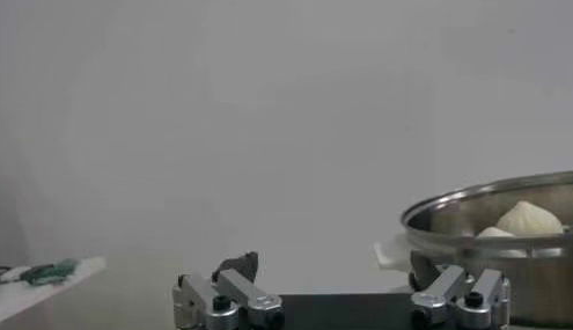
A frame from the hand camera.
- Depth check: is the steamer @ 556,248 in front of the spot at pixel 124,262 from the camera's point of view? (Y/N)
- Y
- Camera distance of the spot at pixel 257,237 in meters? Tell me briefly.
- Depth: 0.744 m.
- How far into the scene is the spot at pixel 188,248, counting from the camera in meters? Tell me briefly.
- It's roughly 0.763 m from the lens.
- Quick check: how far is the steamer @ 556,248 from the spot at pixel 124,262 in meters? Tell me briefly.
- Close to 0.746 m.
